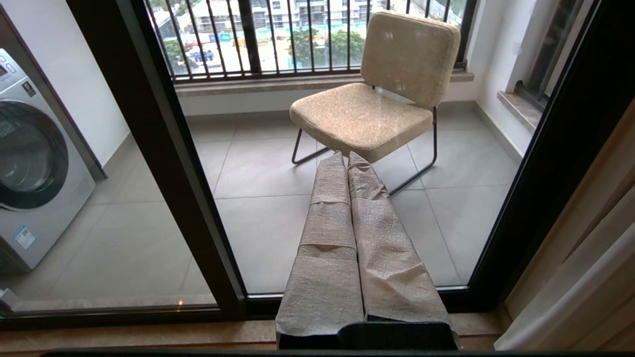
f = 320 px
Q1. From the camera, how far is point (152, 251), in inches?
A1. 59.4 inches.

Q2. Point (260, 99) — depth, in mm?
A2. 2148 millimeters.

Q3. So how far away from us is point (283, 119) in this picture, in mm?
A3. 2165 millimeters.

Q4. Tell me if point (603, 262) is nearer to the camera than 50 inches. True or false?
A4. True.

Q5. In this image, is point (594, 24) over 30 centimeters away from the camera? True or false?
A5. True.

